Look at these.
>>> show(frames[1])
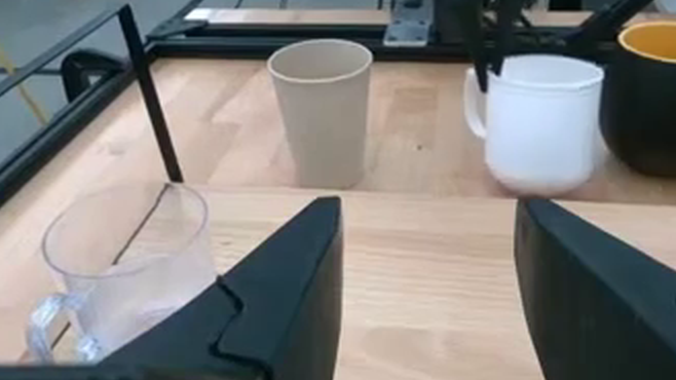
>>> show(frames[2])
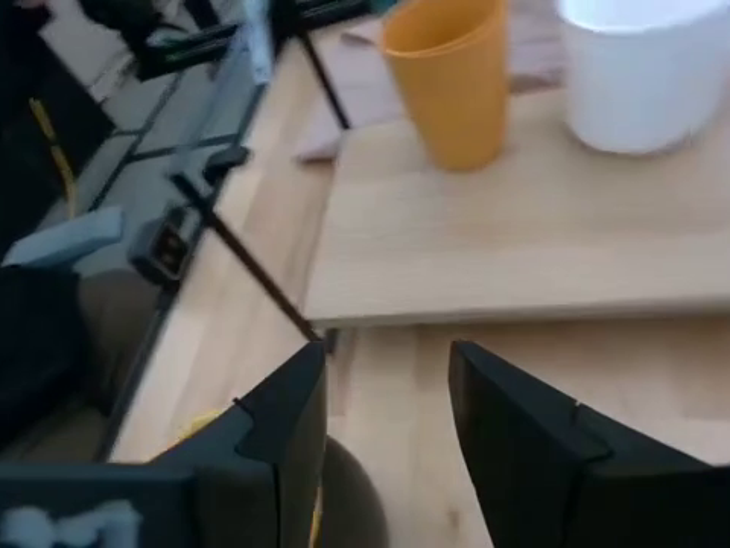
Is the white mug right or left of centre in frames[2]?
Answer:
right
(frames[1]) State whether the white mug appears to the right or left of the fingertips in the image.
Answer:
right
